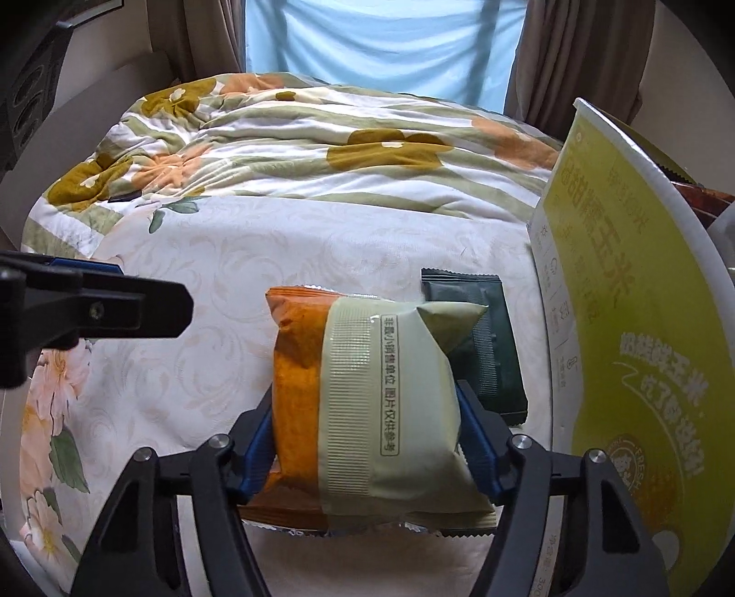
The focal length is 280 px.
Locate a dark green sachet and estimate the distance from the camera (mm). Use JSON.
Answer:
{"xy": [486, 340], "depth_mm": 139}

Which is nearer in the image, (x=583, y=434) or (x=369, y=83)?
(x=583, y=434)

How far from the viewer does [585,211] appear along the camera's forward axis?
117mm

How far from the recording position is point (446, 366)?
92 mm

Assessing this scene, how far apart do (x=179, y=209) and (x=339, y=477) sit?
0.261 m

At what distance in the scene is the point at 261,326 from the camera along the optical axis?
0.149 metres

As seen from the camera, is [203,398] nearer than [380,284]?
Yes

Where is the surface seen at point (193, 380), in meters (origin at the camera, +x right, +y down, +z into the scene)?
(-0.096, 0.037, 0.129)

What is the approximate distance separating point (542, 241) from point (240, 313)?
21.3 centimetres

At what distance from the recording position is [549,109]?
0.773 metres

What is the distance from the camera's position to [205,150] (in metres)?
0.609

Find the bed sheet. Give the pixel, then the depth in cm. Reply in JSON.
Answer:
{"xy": [285, 275], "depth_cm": 16.8}

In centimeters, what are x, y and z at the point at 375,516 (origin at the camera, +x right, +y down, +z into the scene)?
(0.2, 6.6, 7.4)

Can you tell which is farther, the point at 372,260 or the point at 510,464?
the point at 372,260

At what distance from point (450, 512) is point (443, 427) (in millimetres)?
33

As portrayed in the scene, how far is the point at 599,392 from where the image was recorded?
95 mm

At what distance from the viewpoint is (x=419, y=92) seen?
0.995 m

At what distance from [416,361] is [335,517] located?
0.197 feet

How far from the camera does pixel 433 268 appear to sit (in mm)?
176
